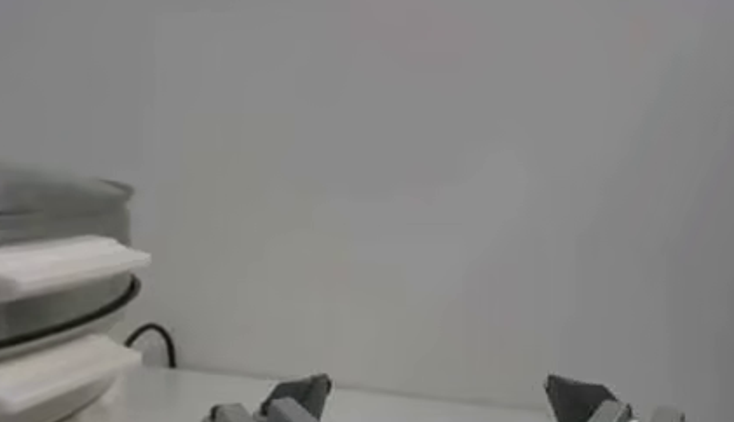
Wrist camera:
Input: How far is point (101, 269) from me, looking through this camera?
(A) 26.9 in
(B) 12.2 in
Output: B
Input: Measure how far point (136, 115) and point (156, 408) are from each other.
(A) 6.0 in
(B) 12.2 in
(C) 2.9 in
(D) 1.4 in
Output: B
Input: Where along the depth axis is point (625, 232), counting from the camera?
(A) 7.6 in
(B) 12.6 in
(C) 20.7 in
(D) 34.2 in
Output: C
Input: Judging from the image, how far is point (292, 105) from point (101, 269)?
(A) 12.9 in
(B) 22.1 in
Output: A
